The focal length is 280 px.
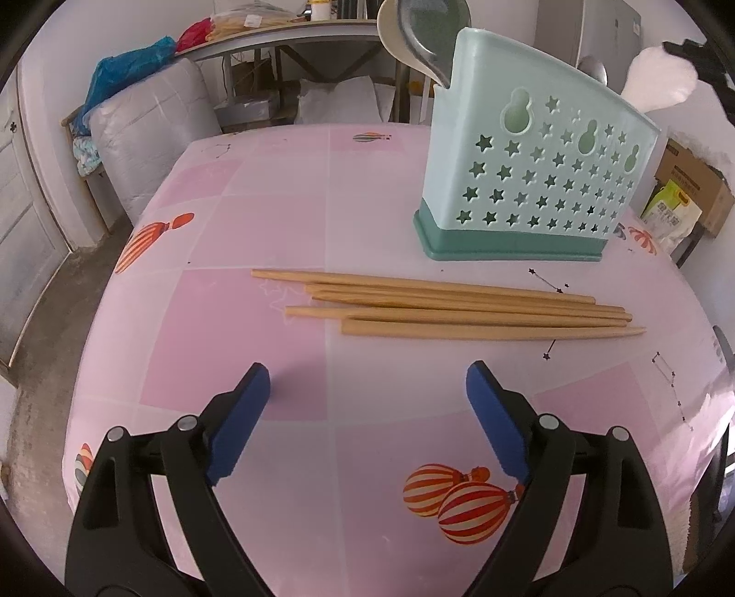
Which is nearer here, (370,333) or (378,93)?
(370,333)

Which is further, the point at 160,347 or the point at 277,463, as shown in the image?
the point at 160,347

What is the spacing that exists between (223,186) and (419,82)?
1.841 metres

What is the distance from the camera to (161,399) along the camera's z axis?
0.347ft

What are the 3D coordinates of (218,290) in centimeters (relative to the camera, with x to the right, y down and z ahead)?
(-9.1, -0.1, 15.4)

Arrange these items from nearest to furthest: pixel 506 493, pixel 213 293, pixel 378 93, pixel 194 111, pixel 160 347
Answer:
pixel 506 493
pixel 160 347
pixel 213 293
pixel 194 111
pixel 378 93

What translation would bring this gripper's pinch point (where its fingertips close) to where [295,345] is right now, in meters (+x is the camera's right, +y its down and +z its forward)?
(-0.036, -0.009, 0.004)

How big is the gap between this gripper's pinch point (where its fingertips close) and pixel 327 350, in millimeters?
21

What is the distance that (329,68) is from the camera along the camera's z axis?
139.3 cm

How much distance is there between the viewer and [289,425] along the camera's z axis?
108 millimetres

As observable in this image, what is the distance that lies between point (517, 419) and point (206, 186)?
1.023ft

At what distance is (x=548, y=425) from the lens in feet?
0.213

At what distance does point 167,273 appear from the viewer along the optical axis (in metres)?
0.162

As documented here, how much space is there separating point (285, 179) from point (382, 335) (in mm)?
188

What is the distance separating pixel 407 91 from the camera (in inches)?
53.18

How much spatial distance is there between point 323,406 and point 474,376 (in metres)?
0.065

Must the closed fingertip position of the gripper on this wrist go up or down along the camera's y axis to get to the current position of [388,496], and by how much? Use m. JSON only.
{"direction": "down", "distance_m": 0.046}

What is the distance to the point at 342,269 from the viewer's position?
0.558 feet

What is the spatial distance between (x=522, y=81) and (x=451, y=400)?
0.159 m

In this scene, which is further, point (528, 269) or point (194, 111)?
point (194, 111)

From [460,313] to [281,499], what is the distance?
127 mm

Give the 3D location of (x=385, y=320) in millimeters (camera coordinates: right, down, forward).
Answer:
(8, 14, 147)

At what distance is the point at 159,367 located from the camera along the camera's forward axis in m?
0.117

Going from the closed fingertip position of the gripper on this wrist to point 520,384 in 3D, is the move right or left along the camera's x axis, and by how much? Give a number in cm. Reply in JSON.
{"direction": "right", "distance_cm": 7.7}

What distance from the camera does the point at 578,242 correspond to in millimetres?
181

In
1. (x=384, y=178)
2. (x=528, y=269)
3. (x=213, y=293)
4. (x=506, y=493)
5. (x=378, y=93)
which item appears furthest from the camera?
(x=378, y=93)

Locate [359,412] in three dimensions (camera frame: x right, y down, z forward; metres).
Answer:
(-0.004, 0.051, 0.114)
